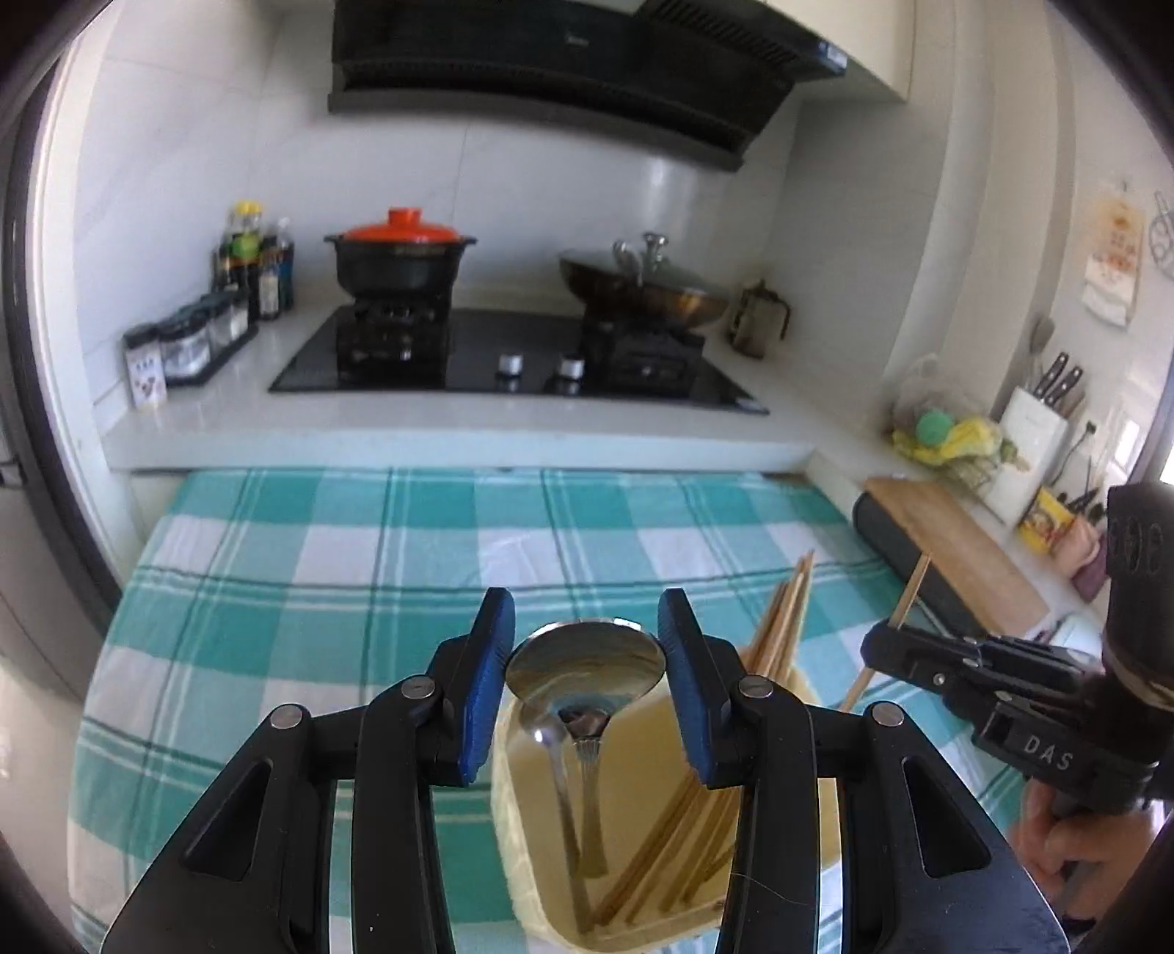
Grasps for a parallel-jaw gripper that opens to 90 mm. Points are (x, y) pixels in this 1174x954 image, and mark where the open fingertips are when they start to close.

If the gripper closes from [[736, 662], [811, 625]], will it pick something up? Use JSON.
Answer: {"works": false, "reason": "slips"}

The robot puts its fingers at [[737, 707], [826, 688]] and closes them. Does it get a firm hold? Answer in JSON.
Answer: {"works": false, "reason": "blocked"}

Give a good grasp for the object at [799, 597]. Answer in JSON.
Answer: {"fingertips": [[726, 630], [828, 624]]}

